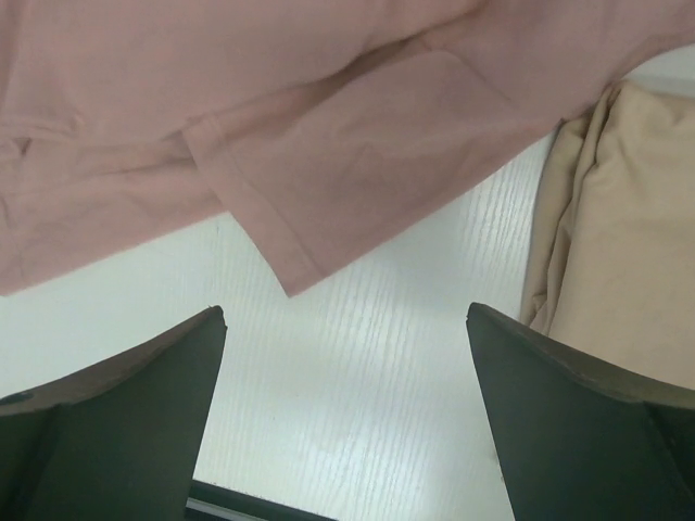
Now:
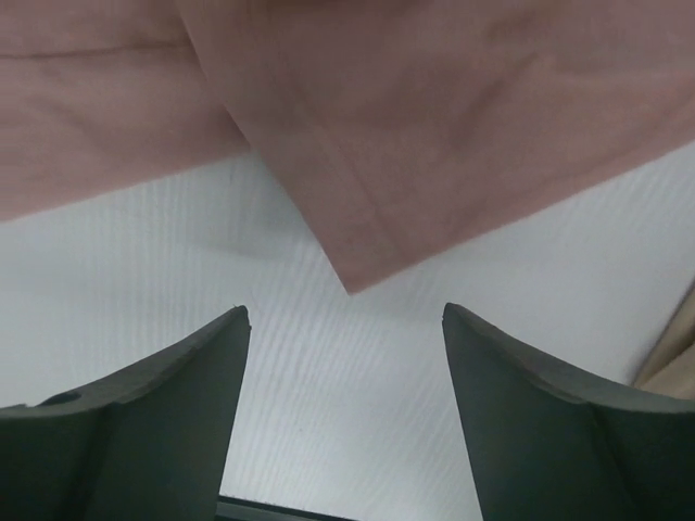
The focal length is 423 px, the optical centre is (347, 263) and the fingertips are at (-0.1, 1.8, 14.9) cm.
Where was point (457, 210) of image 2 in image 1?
[348, 237]
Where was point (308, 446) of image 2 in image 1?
[282, 435]
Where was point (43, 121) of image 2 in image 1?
[122, 203]
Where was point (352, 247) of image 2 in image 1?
[288, 265]
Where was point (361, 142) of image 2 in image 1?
[285, 201]
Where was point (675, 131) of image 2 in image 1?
[465, 178]
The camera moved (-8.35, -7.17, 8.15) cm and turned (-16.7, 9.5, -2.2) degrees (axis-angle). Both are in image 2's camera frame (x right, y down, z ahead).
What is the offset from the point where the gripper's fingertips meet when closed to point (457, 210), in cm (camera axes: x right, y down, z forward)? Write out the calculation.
Same point in image 1: (348, 237)
Lens distortion: small
Without the rotation = (348, 237) rotated by (16.7, -9.5, 2.2) degrees = (278, 104)
Parallax in x = 278 − 457 = -179 px
Pixels from centre = 278 − 347 = -69 px
Depth = (focal length × move right − pixels from centre × move ahead) / parallax = (423 × (-8.35) − (-69) × 8.15) / (-179) = (-3532.05 − (-562.35)) / (-179) = -2969.7 / (-179) = 16.6 cm
Right of the camera = (x − centre x) × depth / focal length = (457 − 347) × 16.6 / 423 = 4.3 cm
Down from the camera = (y − centre y) × depth / focal length = (210 − 263) × 16.6 / 423 = -2.1 cm
From the fingertips = (right, down, depth) − fingertips = (4.3, -2.1, 16.6) − (-0.1, 1.8, 14.9) = (4.4, -3.9, 1.7) cm
Is that point where the fingertips would close? no
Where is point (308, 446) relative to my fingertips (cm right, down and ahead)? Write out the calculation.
Same point in image 1: (282, 435)
Lens distortion: small
Without the rotation = (282, 435) rotated by (16.7, -9.5, 2.2) degrees = (210, 303)
Parallax in y = 303 − 446 = -143 px
Pixels from centre = 303 − 263 = 40 px
Depth = (focal length × move down − pixels from centre × move ahead) / parallax = (423 × (-7.17) − 40 × 8.15) / (-143) = (-3032.91 − 326) / (-143) = -3358.91 / (-143) = 23.5 cm
Right of the camera = (x − centre x) × depth / focal length = (308 − 347) × 23.5 / 423 = -2.2 cm
Down from the camera = (y − centre y) × depth / focal length = (446 − 263) × 23.5 / 423 = 10.2 cm
From the fingertips = (right, down, depth) − fingertips = (-2.2, 10.2, 23.5) − (-0.1, 1.8, 14.9) = (-2.1, 8.4, 8.6) cm
Is that point where the fingertips would close? no
